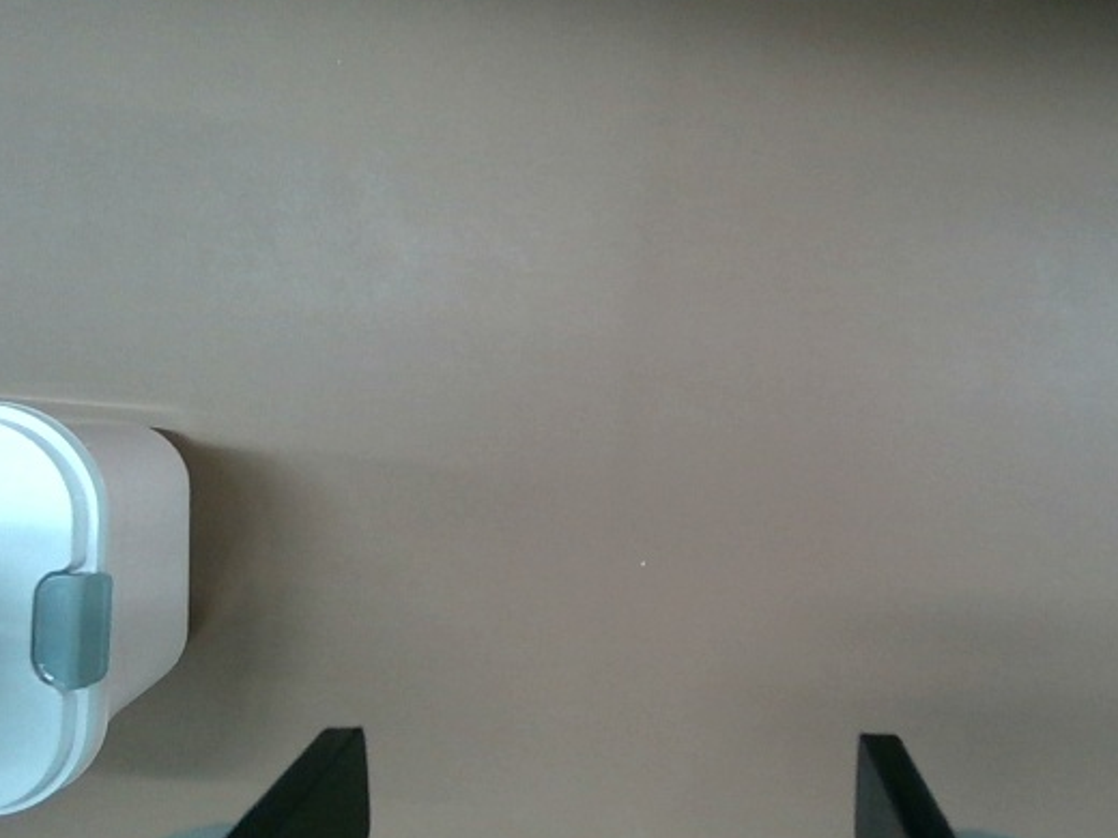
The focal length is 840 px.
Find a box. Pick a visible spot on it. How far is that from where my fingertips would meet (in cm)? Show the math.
Where the fingertips would meet: at (621, 755), depth ≈ 16.4 cm
Box: at (72, 622), depth ≈ 45.5 cm
Forward = object depth - fingertip depth = 45.5 - 16.4 = 29.1 cm
Right of the fingertips ≈ -32.3 cm
Down from the fingertips ≈ 3.4 cm
Distance = sqrt(forward^2 + right^2 + down^2) = sqrt(29.1^2 + (-32.3)^2 + 3.4^2) = 43.6 cm
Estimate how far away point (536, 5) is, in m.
0.585
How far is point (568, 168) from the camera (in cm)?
59.3
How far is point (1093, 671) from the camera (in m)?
0.622
